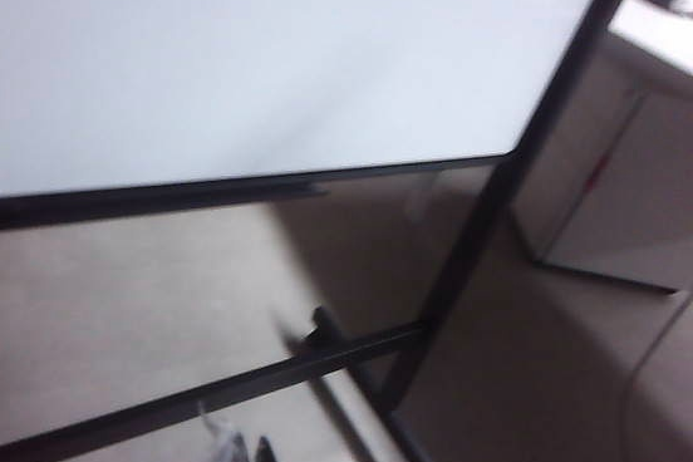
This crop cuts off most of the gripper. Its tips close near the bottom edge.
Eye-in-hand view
Report the distance the whiteboard @ x=69, y=59 lies ahead of the fingertips along the gripper's heading. I need it in centimetres.
Answer:
34.1 cm
The whiteboard @ x=69, y=59, left or right of the fingertips, and how much? I need it in centimetres.
Answer:
left: 15.6 cm
